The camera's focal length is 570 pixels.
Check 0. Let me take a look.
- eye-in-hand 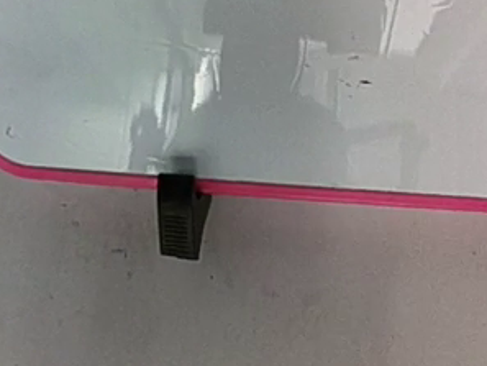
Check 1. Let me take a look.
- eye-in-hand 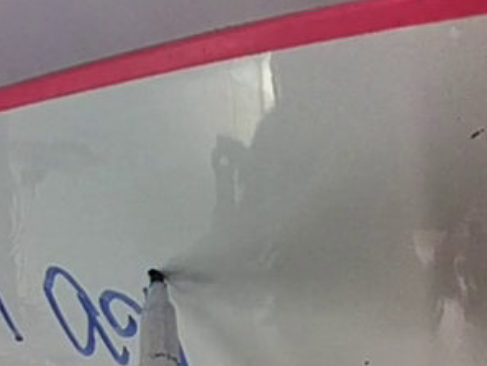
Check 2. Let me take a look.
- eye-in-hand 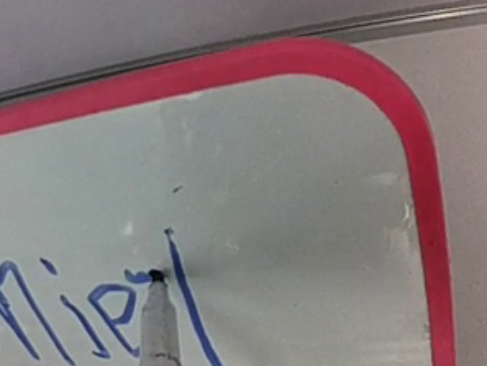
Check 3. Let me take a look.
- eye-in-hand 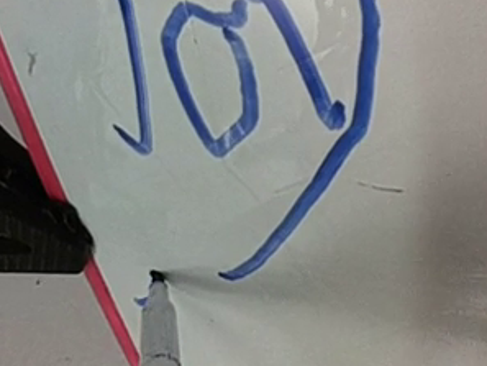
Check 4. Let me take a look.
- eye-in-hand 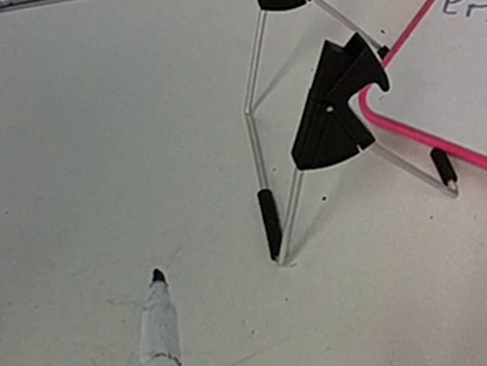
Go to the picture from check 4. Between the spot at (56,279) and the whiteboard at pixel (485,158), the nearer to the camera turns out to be the whiteboard at pixel (485,158).
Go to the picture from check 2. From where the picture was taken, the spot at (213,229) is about 13.7 cm away.
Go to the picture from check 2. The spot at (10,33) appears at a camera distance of 65.8 cm.
